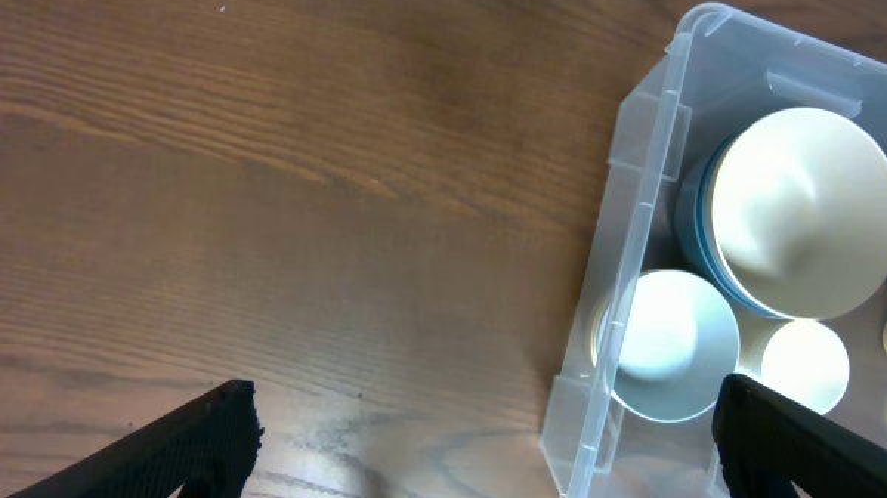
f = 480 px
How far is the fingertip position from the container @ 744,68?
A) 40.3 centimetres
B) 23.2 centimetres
A)
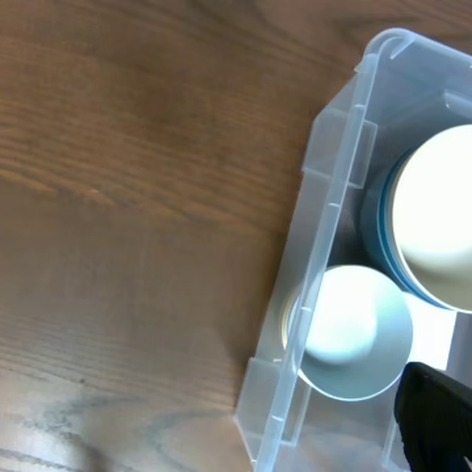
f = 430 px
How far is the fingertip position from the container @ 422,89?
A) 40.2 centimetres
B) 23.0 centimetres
A)
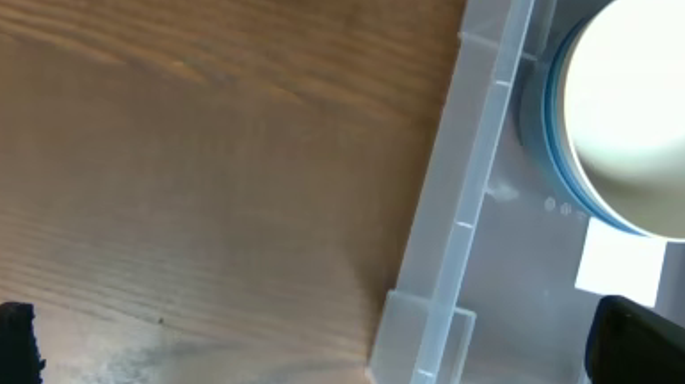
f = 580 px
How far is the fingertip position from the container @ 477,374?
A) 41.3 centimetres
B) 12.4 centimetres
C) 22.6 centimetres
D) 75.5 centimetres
A)
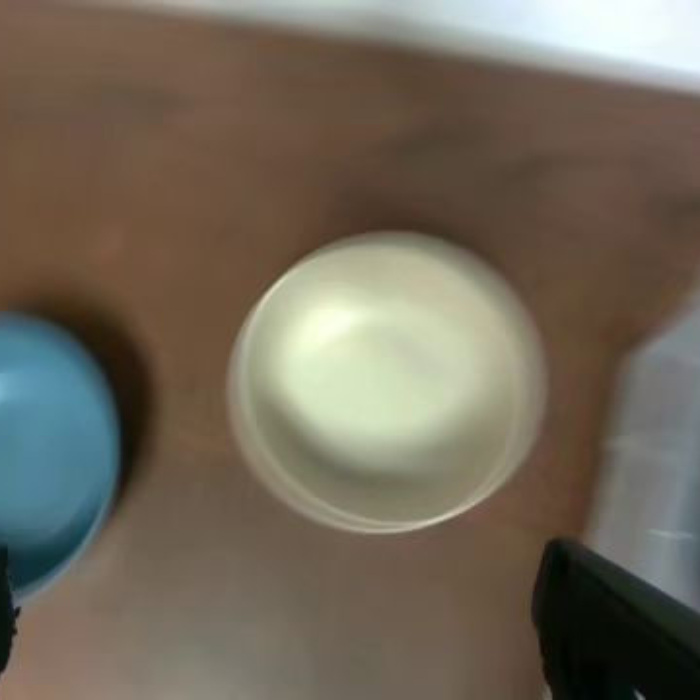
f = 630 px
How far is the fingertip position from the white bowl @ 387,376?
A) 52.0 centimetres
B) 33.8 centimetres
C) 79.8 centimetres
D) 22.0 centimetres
B)
